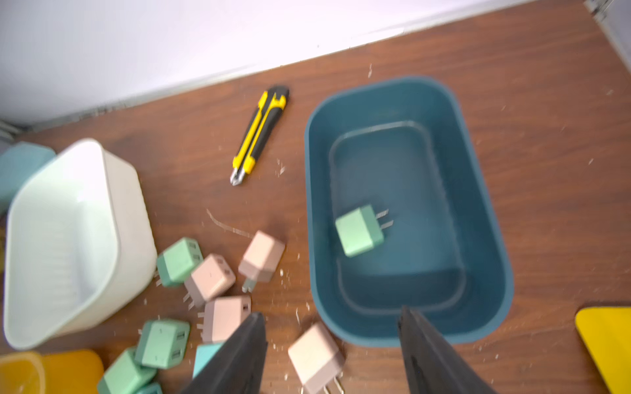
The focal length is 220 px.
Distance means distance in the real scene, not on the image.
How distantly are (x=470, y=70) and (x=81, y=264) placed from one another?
26.90 inches

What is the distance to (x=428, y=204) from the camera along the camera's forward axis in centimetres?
26.3

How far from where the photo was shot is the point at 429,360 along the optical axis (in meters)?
0.07

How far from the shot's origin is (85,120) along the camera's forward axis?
0.49 m

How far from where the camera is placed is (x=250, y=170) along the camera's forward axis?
337 millimetres

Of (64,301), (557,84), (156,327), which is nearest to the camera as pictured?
(156,327)

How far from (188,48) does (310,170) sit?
341 mm

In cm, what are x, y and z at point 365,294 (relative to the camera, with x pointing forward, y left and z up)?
(25.1, -4.6, -10.2)

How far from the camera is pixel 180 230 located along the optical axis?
1.123 feet

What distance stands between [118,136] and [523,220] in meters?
0.70

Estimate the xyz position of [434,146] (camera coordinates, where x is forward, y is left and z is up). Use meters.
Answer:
(0.275, -0.136, 0.059)

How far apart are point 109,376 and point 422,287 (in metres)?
0.38

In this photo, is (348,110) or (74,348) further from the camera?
(74,348)

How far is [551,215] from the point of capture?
0.789 feet

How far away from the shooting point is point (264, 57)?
0.41 metres

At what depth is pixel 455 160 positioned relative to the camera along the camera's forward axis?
0.775ft

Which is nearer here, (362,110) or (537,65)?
(362,110)

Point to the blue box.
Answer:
(315, 205)
